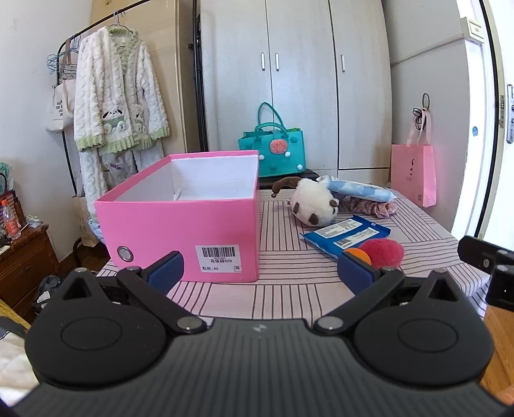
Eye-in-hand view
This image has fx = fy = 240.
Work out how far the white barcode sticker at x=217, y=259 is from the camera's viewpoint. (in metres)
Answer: 0.269 m
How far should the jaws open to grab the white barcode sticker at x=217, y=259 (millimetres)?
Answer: 51 mm
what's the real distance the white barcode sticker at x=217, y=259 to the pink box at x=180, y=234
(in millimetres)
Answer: 52 mm
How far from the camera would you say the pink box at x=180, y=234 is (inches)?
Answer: 10.1 in
